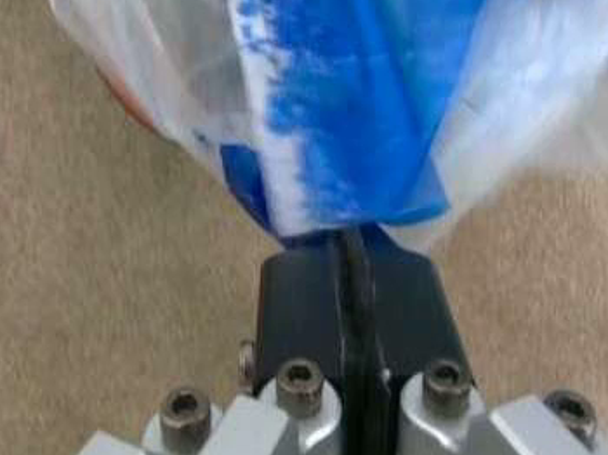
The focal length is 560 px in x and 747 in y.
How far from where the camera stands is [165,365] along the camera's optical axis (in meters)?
0.429

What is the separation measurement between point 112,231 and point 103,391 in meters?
0.092

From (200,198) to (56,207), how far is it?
111 millimetres

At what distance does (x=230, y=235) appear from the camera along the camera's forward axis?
463 mm

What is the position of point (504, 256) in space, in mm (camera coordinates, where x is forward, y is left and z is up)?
(532, -188, -20)

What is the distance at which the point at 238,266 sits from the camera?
45.9 cm

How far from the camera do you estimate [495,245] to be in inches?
20.92

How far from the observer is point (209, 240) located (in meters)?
0.458

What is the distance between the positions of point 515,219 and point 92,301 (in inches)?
15.08

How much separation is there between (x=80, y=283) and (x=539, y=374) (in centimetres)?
40.0

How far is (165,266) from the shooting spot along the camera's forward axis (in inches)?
17.50

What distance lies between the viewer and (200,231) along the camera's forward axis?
45.7 cm

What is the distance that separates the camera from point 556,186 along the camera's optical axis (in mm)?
564

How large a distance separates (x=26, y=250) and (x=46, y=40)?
0.130m

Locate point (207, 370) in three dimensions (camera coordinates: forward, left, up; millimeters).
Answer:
(435, 74, -83)

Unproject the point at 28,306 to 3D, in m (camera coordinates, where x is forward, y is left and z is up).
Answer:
(0.411, 0.203, -0.044)

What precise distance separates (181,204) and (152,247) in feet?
0.118

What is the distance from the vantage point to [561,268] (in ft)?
1.793
